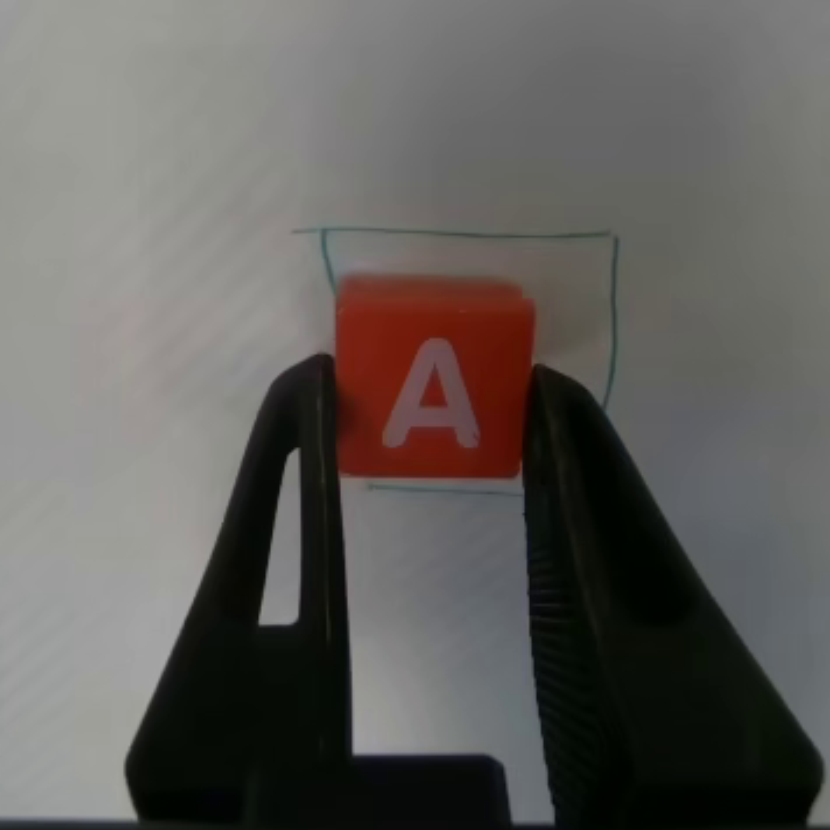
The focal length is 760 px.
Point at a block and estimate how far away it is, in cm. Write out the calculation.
Pixel: (432, 329)
Endpoints: (336, 376), (528, 376)
Size in pixels = 528 - 336 = 192 px
Physical size ≈ 3.0 cm
Distance = focal length × physical size / size in pixels = 760 × 3.0 / 192 = 11.9 cm
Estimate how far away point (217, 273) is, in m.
0.13
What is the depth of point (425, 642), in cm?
15.7
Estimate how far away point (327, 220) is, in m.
0.12
